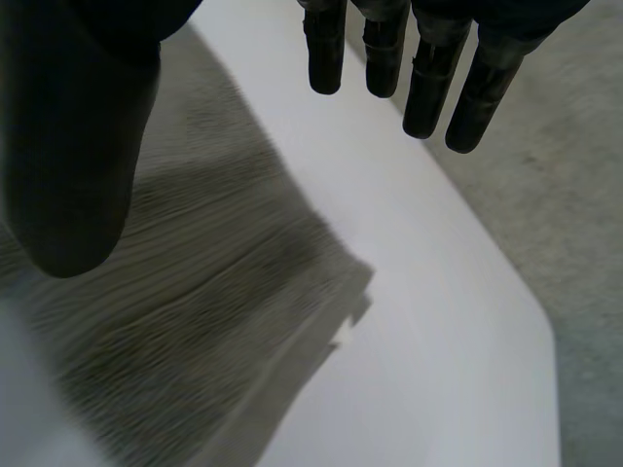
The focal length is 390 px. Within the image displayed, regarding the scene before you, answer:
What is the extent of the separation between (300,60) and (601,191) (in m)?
0.43

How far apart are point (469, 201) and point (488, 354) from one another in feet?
0.89

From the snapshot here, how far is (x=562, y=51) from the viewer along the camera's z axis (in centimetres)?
47.9

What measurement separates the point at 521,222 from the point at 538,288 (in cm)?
11.4

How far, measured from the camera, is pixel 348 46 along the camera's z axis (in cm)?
60.0

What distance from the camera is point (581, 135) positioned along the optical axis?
500mm

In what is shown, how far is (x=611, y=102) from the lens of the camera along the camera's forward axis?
0.47m

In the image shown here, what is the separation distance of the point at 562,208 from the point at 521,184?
6.4 cm

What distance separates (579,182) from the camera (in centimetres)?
52.1

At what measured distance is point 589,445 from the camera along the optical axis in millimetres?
651

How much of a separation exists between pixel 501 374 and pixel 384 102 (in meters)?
0.40

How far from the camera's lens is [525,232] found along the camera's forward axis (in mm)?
579

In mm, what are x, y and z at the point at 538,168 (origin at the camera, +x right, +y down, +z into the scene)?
(327, -87, 539)

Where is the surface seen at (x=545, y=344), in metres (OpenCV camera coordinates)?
(0.341, 0.165, 0.546)

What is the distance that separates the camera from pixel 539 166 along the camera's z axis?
1.764ft

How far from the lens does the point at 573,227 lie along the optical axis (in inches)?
21.42

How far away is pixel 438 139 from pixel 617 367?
1.458 feet

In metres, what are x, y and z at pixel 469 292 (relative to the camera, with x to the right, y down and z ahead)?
(0.193, 0.074, 0.456)
